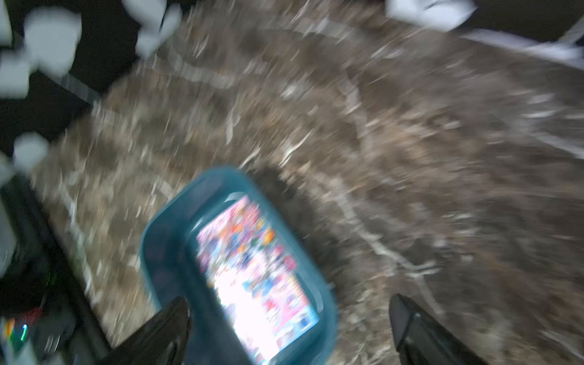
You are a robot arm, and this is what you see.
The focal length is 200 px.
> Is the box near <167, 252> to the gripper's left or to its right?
left
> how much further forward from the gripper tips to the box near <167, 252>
15.6 cm
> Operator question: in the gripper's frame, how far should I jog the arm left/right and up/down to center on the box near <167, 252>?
17.3 cm left, 11.9 cm down
